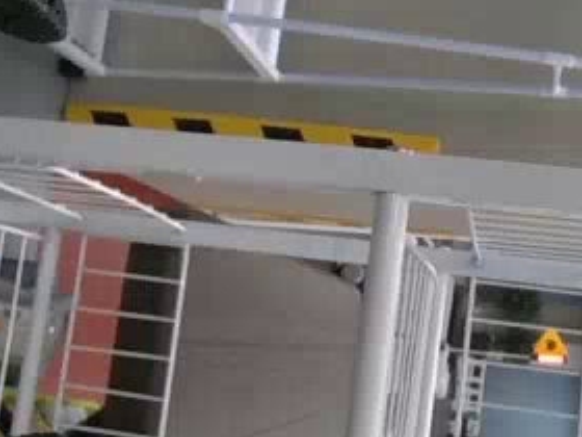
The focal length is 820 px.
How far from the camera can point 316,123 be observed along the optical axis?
5.385 ft

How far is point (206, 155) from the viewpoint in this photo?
30.0 centimetres

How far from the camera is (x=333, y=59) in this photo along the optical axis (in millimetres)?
1652

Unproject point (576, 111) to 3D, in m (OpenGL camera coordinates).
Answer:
(0.543, 0.204, -1.509)

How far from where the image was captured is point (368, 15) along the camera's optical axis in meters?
1.661

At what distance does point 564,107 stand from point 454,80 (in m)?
0.218

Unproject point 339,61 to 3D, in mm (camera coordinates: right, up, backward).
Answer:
(101, 315, -1647)

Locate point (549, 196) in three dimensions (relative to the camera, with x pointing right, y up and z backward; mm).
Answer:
(86, 7, -263)

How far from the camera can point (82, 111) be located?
5.867 feet

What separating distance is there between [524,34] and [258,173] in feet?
4.588

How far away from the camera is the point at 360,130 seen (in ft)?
5.276

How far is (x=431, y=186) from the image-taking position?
27.8 centimetres

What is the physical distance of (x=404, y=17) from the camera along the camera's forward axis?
164.0 cm

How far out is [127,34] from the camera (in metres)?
1.794
